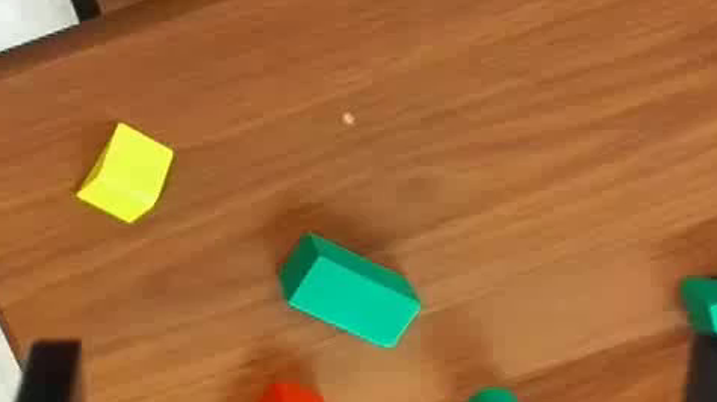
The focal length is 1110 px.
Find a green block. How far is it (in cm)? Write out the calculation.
Pixel: (354, 293)
Edge pixels: (286, 262), (411, 321)
Apparent span = sqrt((411 - 286)^2 + (321 - 262)^2) = 138 px
Actual span: about 6.8 cm
Distance from the camera = focal length * actual span / apparent span = 1110 * 6.8 / 138 = 54.7 cm
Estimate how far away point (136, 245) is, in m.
0.540
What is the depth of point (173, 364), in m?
0.573
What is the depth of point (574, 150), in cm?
54.6
